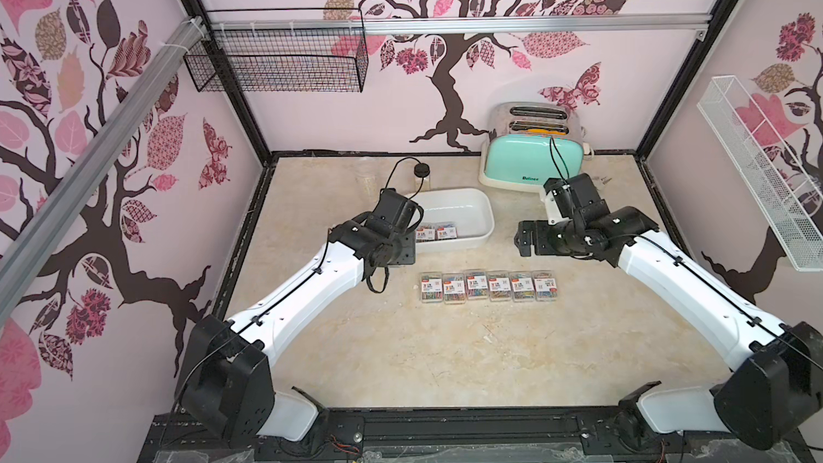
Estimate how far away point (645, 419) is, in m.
0.639
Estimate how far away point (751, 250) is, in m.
0.830
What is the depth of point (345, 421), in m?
0.763
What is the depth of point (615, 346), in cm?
86.6
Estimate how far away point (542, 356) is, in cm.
85.3
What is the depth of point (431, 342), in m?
0.878
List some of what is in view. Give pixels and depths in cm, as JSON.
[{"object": "paper clip box", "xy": [499, 282], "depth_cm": 93.4}, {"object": "paper clip box side-left", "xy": [452, 286], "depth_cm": 92.9}, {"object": "paper clip box", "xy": [476, 282], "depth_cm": 93.3}, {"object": "paper clip box", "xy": [431, 284], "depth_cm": 93.0}, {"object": "paper clip box", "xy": [546, 290], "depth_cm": 92.3}, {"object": "paper clip box", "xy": [523, 283], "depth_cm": 93.1}]
